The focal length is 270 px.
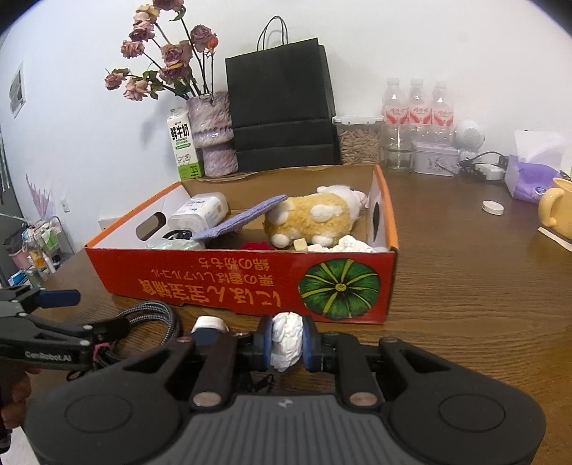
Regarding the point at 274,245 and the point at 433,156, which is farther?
the point at 433,156

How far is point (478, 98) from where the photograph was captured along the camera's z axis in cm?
46.3

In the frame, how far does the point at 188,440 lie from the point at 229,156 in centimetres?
73.4

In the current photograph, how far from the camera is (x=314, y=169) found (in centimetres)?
36.3

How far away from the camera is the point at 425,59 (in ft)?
1.511

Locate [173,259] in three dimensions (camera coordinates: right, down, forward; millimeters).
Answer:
(-94, 1, 208)

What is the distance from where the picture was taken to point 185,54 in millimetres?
457

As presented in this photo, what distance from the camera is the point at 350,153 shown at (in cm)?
57.6

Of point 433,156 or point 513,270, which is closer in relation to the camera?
point 513,270

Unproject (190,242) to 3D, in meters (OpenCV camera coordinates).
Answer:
(-0.097, -0.016, 0.255)

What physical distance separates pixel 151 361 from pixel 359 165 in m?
0.348

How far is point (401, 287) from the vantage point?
0.770ft

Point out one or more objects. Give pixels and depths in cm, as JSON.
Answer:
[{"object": "small white cap", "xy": [492, 207], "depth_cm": 33.0}, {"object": "red cardboard box", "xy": [250, 283], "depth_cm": 20.3}, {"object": "plush toy", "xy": [314, 218], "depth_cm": 27.4}, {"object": "black paper bag", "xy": [282, 107], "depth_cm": 55.7}, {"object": "milk carton", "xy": [184, 147], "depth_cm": 70.0}, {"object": "purple cloth", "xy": [243, 218], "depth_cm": 24.8}]

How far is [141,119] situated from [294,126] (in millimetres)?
639

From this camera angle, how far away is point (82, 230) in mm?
1290

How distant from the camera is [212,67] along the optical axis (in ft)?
1.868

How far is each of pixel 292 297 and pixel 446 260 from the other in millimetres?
183

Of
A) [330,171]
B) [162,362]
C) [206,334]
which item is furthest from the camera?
[330,171]
